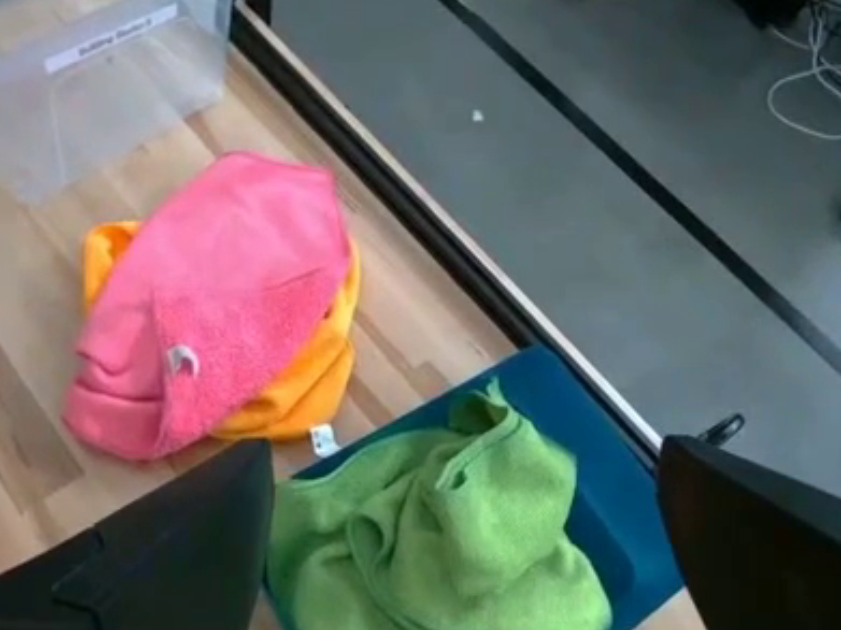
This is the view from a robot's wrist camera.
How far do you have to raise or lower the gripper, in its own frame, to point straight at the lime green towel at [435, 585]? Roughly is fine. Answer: 20 cm down
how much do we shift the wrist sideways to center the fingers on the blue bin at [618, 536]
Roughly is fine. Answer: 13 cm right
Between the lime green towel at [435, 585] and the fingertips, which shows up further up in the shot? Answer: the fingertips
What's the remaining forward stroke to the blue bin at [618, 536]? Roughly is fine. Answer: 31 cm
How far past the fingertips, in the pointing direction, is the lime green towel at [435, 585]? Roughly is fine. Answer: 22 cm
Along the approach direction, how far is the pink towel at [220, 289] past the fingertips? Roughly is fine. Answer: 39 cm
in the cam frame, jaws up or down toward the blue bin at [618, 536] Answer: down
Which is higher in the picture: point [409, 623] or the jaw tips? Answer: the jaw tips
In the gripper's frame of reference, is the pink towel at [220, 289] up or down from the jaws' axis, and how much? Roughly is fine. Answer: 8 cm down
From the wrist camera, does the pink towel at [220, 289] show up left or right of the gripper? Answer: left
